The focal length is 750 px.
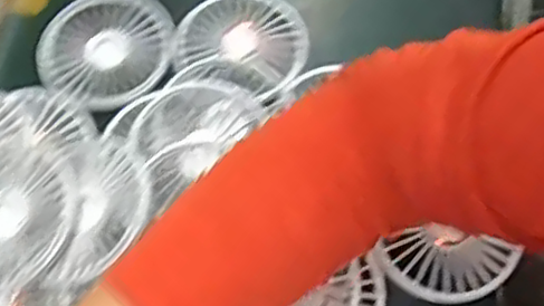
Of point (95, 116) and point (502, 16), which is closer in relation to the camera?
point (95, 116)

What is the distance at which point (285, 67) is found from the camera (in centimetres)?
50.6

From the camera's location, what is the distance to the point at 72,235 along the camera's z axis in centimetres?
42.6

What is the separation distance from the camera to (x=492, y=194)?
0.967ft

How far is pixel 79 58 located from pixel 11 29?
5.7 cm

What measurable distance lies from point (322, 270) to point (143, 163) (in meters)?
0.147

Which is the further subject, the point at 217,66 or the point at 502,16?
the point at 502,16

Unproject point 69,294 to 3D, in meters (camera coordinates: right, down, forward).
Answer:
(-0.114, 0.079, 0.421)

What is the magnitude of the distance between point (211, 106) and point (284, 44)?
0.266 feet

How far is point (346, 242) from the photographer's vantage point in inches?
13.33

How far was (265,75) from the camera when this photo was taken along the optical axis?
0.494 meters

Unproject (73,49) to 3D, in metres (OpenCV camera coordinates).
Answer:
(-0.140, -0.073, 0.519)

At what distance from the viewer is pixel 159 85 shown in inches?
20.02

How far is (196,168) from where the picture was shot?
45.4cm

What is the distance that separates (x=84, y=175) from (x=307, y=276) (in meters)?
0.177

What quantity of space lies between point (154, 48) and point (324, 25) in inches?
5.53

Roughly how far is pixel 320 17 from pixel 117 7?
0.515 feet

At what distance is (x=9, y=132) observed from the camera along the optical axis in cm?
46.1

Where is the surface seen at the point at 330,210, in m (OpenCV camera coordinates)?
(0.025, 0.025, 0.334)

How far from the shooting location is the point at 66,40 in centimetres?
52.3
